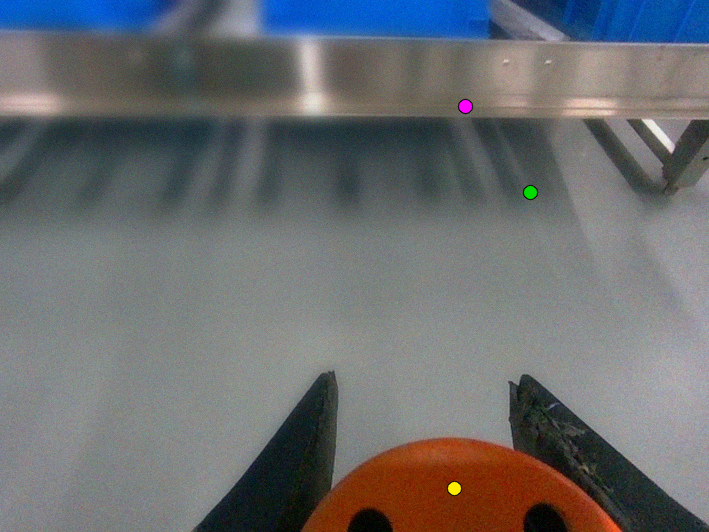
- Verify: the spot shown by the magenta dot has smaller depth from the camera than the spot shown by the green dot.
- yes
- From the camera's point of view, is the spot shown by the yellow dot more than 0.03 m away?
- yes
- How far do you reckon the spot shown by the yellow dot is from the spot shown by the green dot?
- 1.038 m
